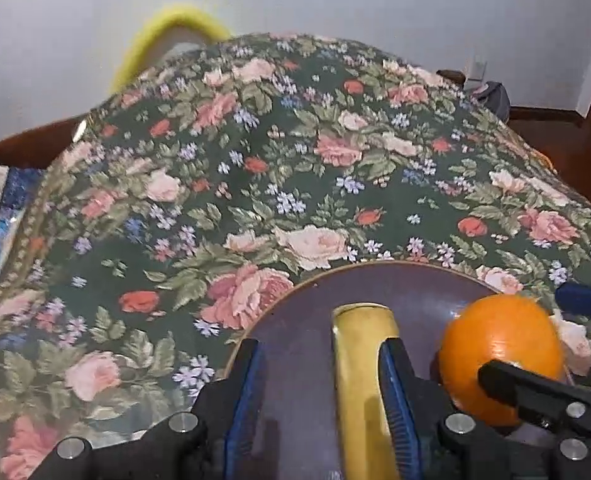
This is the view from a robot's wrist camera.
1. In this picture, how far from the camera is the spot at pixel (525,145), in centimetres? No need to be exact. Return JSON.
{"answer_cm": 48}
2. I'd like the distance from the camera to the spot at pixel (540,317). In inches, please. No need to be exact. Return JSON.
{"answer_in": 6}
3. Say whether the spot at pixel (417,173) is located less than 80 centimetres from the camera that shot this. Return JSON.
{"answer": true}
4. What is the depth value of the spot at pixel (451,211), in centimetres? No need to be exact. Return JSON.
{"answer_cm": 31}
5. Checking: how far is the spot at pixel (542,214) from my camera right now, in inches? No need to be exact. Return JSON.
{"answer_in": 12}
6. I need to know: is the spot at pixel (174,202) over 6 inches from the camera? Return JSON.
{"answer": true}
